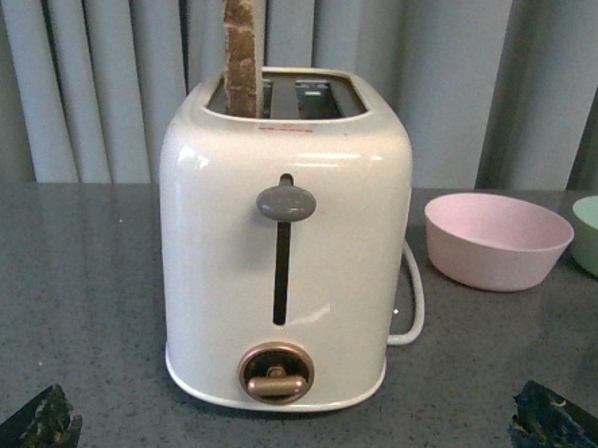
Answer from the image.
Left or right: where is the toaster at column 284, row 203 relative to the jaws?
right
how far forward along the gripper's pointing direction is the toaster at column 284, row 203 relative to the finger tips
12.1 centimeters
